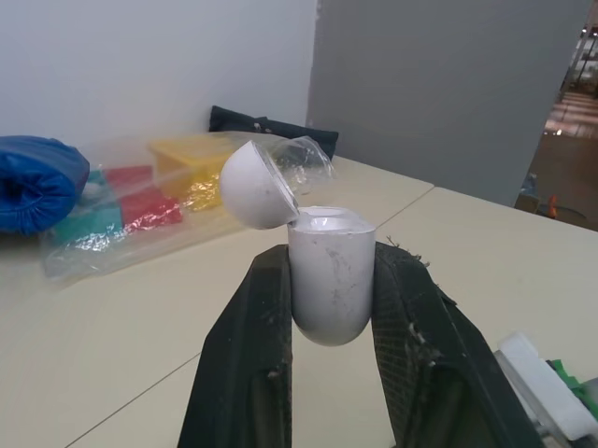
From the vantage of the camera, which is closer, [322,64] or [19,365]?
[19,365]

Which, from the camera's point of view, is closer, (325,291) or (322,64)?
(325,291)

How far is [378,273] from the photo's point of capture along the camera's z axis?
8.2 centimetres

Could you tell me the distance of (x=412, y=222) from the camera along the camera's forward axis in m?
0.56

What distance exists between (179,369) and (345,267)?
0.801ft

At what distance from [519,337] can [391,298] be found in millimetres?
157

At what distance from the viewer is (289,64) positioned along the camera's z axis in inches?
32.32

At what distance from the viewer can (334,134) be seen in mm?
759

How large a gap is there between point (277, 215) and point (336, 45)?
862 mm

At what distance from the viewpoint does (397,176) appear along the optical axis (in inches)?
30.57

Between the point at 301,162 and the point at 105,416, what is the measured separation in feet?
1.28

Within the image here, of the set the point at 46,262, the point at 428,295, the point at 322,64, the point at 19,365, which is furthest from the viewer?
the point at 322,64

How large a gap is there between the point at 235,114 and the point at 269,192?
0.64 m

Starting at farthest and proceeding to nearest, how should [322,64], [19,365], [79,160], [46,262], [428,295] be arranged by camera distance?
[322,64], [79,160], [46,262], [19,365], [428,295]

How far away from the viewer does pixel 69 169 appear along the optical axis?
384 mm

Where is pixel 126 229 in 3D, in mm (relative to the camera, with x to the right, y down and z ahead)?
(-186, 4, 396)

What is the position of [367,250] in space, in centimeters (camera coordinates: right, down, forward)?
(1.5, 0.5, 8.1)

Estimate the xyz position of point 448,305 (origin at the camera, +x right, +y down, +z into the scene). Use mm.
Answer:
(28, 15, 68)

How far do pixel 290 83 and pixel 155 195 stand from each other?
523 millimetres

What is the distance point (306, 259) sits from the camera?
0.08 metres

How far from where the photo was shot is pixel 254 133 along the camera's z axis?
59.5 cm

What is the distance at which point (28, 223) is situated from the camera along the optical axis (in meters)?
0.35

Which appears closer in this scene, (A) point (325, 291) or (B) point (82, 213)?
(A) point (325, 291)
